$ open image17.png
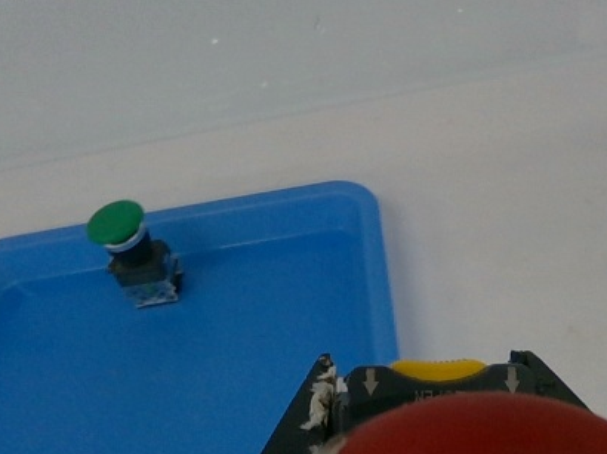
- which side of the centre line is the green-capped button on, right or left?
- Left
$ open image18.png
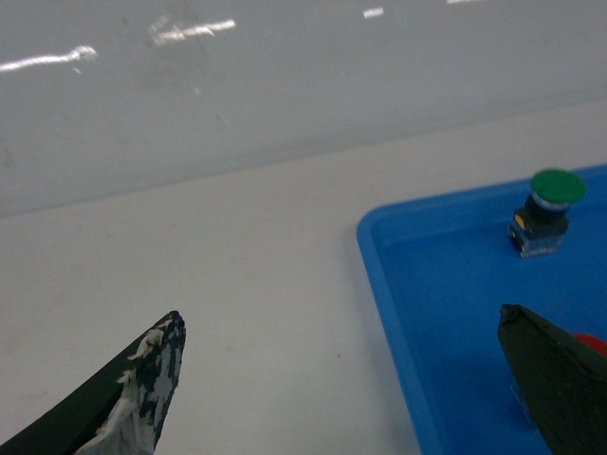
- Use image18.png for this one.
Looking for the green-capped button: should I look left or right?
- Right
